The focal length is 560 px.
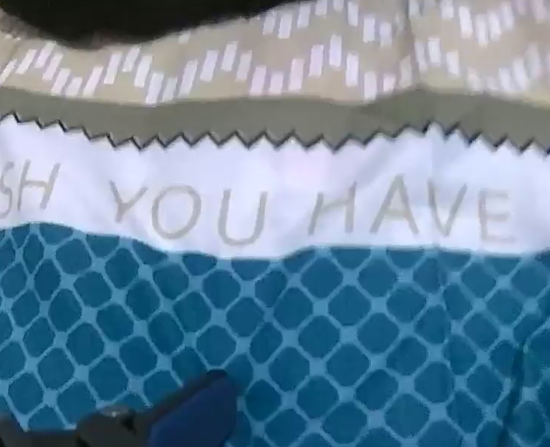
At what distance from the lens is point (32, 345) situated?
0.156m

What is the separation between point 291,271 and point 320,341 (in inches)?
0.86

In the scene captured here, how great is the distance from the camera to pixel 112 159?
18.6cm

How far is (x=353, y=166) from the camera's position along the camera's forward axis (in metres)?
0.166

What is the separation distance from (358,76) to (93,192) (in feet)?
0.315

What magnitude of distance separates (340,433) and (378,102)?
103 mm

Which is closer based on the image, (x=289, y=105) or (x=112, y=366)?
(x=112, y=366)

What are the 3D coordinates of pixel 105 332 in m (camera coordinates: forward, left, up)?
(0.154, 0.050, -0.030)

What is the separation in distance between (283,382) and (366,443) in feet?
0.085

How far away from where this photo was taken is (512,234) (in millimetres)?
147

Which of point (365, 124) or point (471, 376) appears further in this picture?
point (365, 124)

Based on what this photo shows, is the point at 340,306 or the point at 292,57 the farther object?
the point at 292,57

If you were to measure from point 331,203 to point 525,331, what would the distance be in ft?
0.214

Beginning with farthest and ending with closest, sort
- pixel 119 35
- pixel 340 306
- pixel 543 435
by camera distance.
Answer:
1. pixel 119 35
2. pixel 340 306
3. pixel 543 435

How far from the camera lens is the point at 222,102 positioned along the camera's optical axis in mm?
189

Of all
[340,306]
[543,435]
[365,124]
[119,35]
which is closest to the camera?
[543,435]

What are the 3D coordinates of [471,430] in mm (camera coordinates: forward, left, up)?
(123, -46, -50)

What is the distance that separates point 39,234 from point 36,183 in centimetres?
2.2

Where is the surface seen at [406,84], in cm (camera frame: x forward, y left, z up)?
(17.7, -4.2, 4.6)

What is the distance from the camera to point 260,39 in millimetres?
201

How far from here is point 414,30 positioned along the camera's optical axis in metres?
0.190

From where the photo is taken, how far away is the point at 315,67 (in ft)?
0.620

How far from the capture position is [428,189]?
15.6 cm
